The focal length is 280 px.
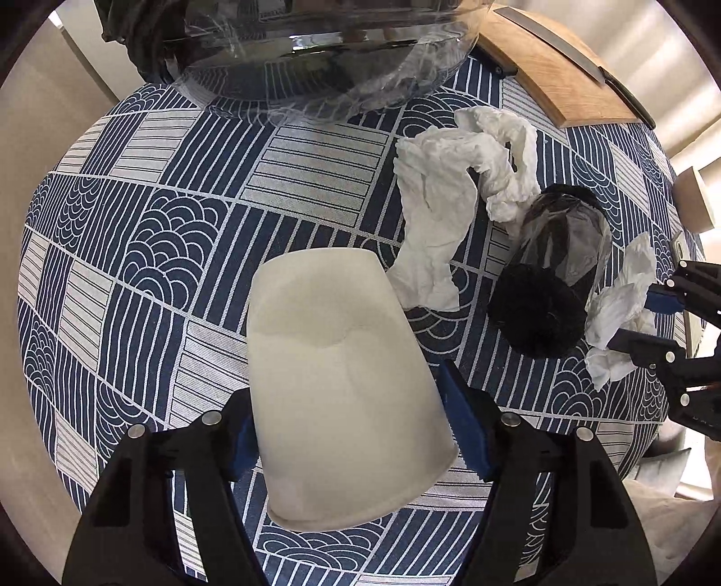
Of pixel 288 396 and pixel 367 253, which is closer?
pixel 288 396

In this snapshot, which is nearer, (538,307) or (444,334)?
(538,307)

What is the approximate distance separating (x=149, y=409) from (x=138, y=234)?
0.383 ft

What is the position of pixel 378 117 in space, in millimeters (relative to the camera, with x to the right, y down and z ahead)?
(13, -119, 162)

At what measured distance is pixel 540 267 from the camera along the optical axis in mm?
91

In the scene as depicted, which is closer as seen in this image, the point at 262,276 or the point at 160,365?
the point at 262,276

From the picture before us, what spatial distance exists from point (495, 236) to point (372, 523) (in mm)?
191

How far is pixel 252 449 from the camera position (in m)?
0.074

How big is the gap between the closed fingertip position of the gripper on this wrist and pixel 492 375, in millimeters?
78

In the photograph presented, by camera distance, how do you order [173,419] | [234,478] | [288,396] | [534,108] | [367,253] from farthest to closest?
[534,108] > [173,419] > [367,253] > [288,396] > [234,478]

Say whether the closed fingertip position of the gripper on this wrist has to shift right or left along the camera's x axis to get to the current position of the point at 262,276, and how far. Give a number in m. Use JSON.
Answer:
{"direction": "left", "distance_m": 0.032}

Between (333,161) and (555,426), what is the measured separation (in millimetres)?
227

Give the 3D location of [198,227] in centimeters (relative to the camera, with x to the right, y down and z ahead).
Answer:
(-9.8, -4.0, 14.5)

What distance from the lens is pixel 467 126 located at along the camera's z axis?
0.148 metres

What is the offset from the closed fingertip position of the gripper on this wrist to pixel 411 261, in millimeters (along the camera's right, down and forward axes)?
(25, -50, 3)

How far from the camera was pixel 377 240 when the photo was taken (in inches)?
5.85

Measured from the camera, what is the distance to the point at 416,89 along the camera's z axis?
144 millimetres

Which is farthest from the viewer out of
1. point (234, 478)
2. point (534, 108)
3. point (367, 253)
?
point (534, 108)

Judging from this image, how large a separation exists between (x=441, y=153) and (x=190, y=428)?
15.3 centimetres

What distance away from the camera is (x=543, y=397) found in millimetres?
140

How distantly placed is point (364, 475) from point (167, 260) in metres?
0.159

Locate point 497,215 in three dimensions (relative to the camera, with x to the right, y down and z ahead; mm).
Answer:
(75, -42, 134)

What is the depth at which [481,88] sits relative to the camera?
6.83 inches

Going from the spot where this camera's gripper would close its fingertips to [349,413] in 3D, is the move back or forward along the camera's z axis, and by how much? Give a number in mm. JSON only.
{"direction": "back", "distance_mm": 49}

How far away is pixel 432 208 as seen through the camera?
135mm

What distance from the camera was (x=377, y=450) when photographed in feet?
0.253

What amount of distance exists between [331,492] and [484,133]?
0.594ft
